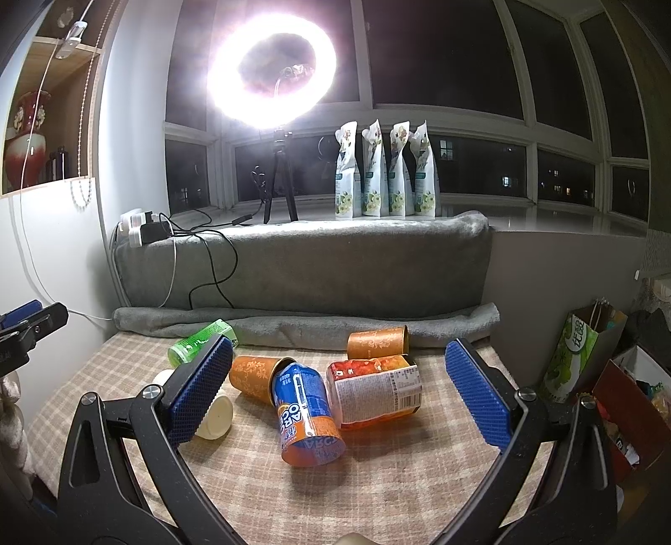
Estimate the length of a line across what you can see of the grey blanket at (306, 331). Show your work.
True size ≈ 6.4 cm
Edges: (306, 312), (307, 348)
Apparent size = √((307 − 306)² + (348 − 312)²) = 36 px
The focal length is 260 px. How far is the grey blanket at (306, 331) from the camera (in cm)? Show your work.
Distance from the camera = focal length × true size ÷ apparent size = 260 × 6.4 ÷ 36 = 46.2 cm
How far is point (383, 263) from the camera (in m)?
0.436
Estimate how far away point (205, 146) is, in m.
1.049
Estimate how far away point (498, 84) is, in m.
0.919
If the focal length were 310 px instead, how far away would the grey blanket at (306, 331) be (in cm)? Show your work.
Distance from the camera = focal length × true size ÷ apparent size = 310 × 6.4 ÷ 36 = 55.1 cm
